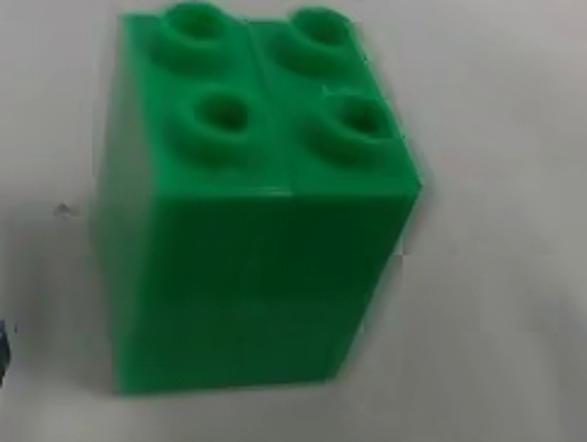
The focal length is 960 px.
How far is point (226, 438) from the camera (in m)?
0.122
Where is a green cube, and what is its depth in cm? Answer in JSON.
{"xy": [253, 197], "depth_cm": 10.3}
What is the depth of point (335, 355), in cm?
12.7
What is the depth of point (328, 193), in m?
0.105
